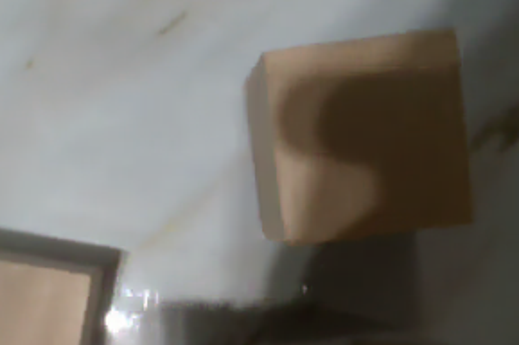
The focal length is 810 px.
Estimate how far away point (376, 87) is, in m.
0.246
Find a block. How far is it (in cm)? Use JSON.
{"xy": [354, 108], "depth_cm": 24.6}
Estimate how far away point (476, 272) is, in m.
0.307
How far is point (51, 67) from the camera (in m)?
0.305
